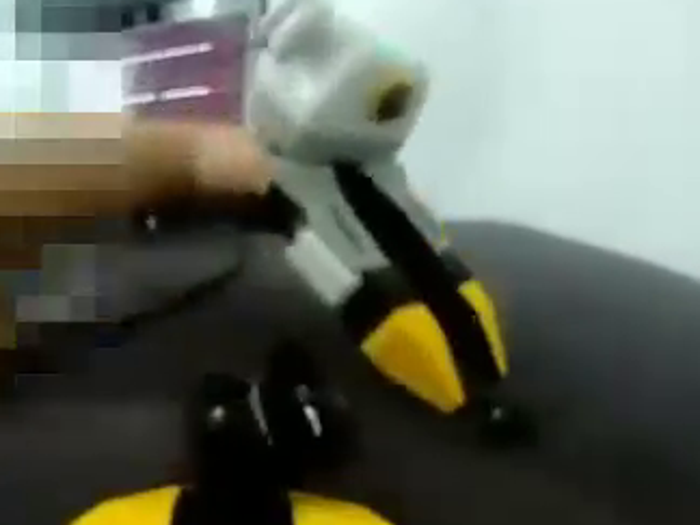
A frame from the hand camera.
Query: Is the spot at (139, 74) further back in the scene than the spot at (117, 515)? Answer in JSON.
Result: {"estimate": true}
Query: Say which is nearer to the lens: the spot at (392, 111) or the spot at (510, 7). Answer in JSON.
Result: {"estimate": "spot at (392, 111)"}
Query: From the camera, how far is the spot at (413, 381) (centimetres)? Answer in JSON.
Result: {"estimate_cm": 18.9}
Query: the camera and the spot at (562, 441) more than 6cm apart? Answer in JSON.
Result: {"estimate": true}
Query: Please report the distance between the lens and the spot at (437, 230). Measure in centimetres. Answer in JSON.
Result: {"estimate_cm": 25.2}
